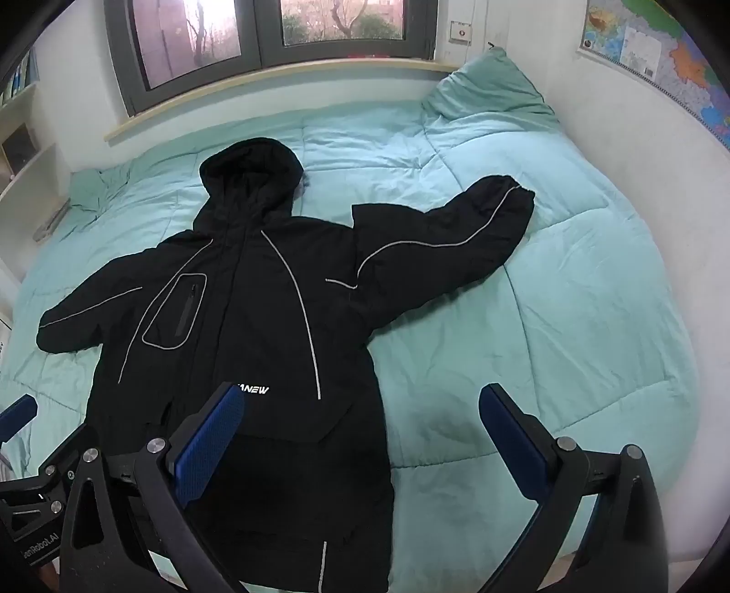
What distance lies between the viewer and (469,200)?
1.689 ft

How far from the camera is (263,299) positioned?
46.4 cm

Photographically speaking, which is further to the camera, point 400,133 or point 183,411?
point 400,133

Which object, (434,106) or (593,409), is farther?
(434,106)

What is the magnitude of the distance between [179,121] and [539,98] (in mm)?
1235

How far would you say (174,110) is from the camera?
0.680 meters

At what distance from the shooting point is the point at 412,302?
15.05 inches

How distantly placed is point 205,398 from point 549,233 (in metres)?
0.636

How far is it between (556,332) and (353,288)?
0.342 m

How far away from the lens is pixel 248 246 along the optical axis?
1.748 ft

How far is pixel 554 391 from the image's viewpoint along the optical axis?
347 millimetres

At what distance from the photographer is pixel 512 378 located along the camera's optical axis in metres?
0.379

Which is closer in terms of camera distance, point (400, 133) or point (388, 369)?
point (388, 369)

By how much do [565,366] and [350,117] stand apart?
889 millimetres

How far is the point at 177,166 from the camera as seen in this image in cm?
73.5

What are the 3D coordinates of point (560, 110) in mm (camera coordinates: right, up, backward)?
(583, 576, -527)

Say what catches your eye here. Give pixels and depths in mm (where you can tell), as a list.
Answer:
- bed (570, 319): 361 mm
- teal pillow (487, 87): 585 mm
- map (656, 59)

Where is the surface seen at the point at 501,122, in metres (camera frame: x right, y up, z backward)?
(0.381, 0.505, -0.592)
